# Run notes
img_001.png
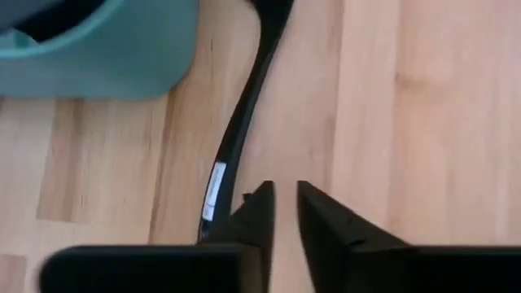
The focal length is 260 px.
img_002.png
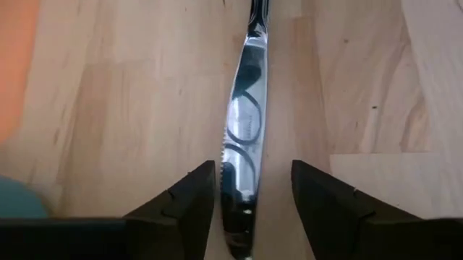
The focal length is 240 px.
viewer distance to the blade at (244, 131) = 11 cm
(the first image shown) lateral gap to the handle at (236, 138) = 3 cm left
